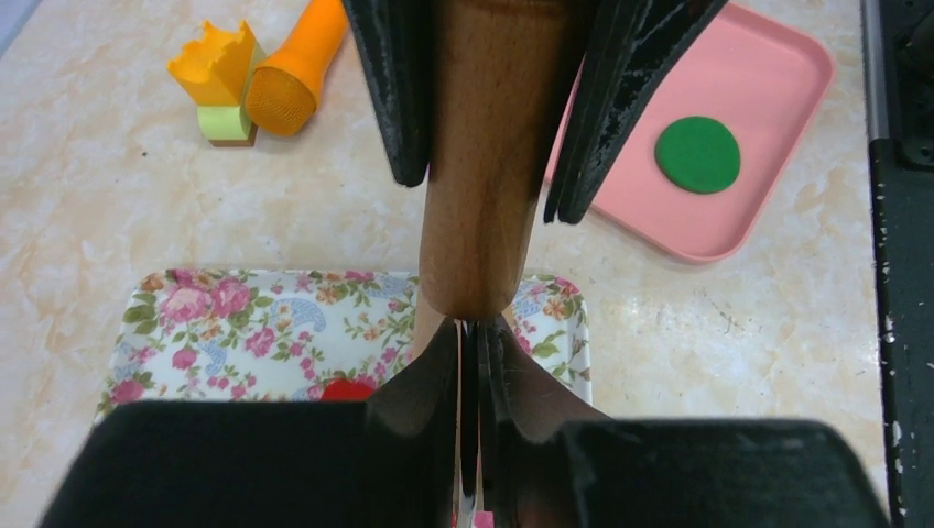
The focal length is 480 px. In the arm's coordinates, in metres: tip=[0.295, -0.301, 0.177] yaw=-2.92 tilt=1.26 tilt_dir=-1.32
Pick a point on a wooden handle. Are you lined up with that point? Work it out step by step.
Wooden handle: pixel (510, 41)
Spot straight below the gripper: (474, 325)
Offset right in the picture ≈ 0.013 m
Offset up in the picture ≈ 0.019 m
Picture right, in the arm's axes = (cos(yaw), sin(yaw)) = (cos(-2.92), sin(-2.92)) = (-0.976, -0.220)
Picture up, in the arm's axes = (-sin(yaw), cos(yaw)) = (0.220, -0.976)
Move = offset right × picture right + offset up × picture up = 0.013 × (-0.976, -0.220) + 0.019 × (0.220, -0.976) = (-0.009, -0.021) m
Goal = tip + move = (0.295, -0.301) + (-0.009, -0.021) = (0.286, -0.322) m
Distance to move = √((-0.009)² + (-0.021)²) = 0.023 m
Lined up (within 0.02 m)? 0.023 ≥ 0.02, so no
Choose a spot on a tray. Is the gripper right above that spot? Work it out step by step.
Tray: pixel (750, 77)
Spot straight below the gripper: (474, 325)
Offset right in the picture ≈ 0.200 m
Offset up in the picture ≈ 0.236 m
Picture right, in the arm's axes = (cos(yaw), sin(yaw)) = (cos(-2.92), sin(-2.92)) = (-0.976, -0.220)
Picture up, in the arm's axes = (-sin(yaw), cos(yaw)) = (0.220, -0.976)
Move = offset right × picture right + offset up × picture up = 0.200 × (-0.976, -0.220) + 0.236 × (0.220, -0.976) = (-0.143, -0.274) m
Goal = tip + move = (0.295, -0.301) + (-0.143, -0.274) = (0.152, -0.575) m
Distance to move = √((-0.143)² + (-0.274)²) = 0.309 m
Lined up (within 0.02 m)? 0.309 ≥ 0.02, so no
